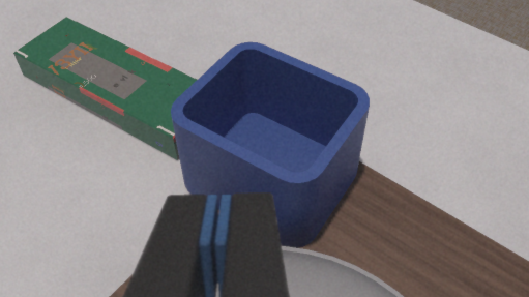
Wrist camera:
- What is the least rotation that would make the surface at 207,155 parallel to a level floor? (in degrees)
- 90 degrees
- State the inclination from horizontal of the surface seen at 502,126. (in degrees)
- 0 degrees
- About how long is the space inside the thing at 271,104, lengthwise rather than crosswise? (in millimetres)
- 72 millimeters
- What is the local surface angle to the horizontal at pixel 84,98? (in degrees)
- 90 degrees
